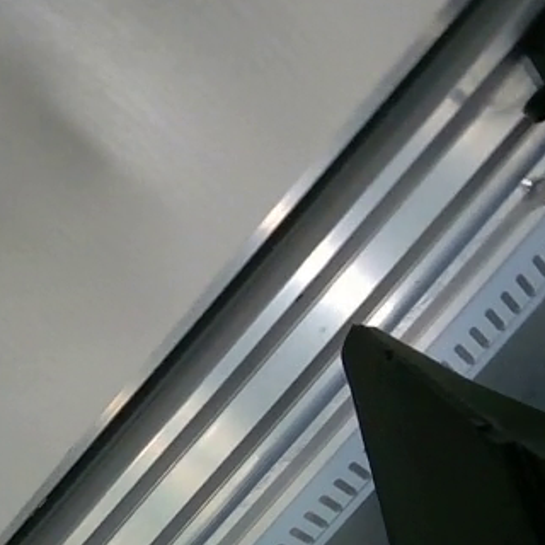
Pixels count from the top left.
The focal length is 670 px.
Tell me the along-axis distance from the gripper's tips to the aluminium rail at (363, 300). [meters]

0.091

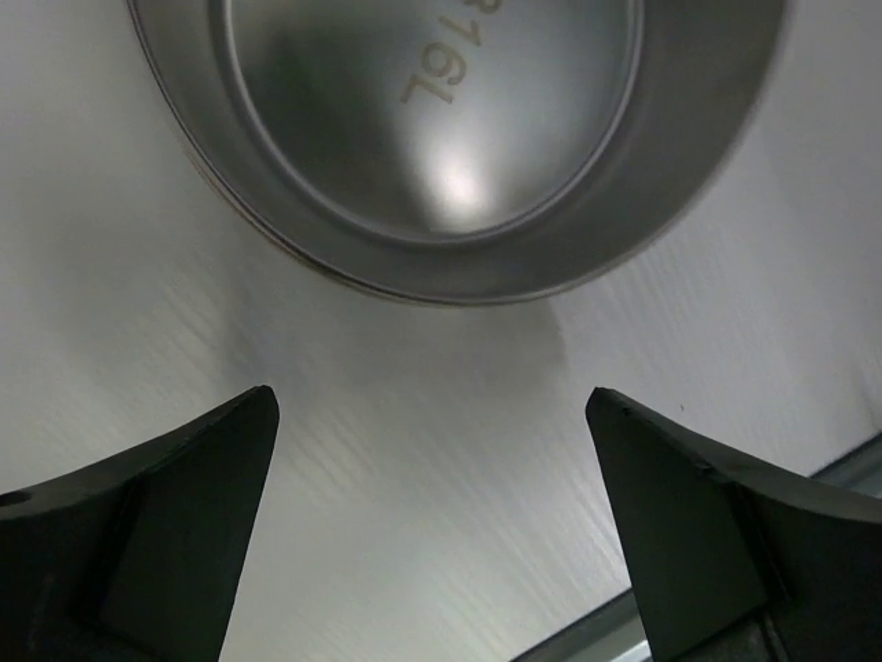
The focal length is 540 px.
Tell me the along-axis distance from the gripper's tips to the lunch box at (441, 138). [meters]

0.047

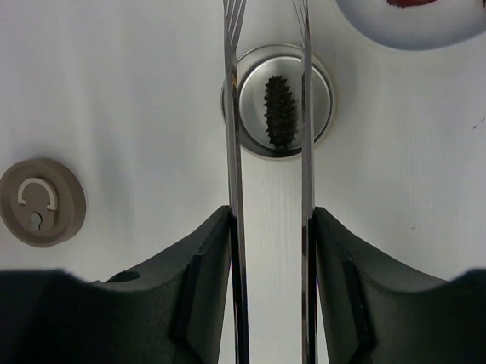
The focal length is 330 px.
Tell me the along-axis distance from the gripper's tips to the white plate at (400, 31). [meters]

0.228

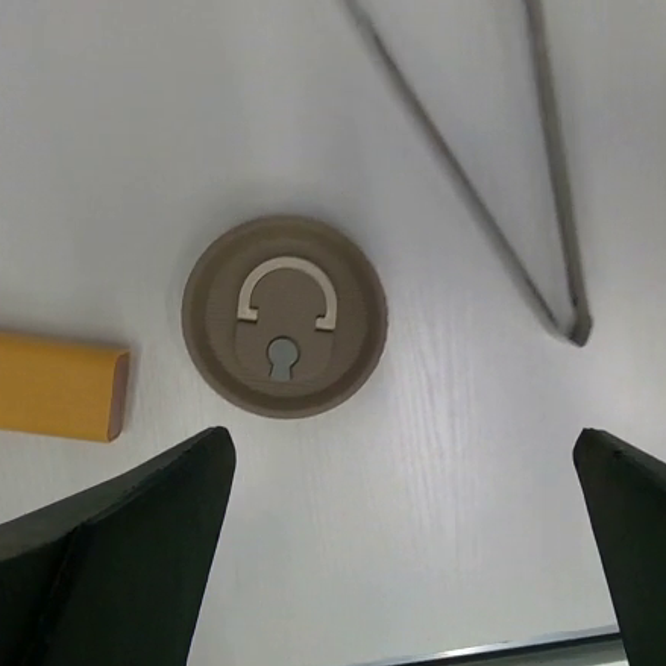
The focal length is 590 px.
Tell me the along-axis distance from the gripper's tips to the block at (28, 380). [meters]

0.113

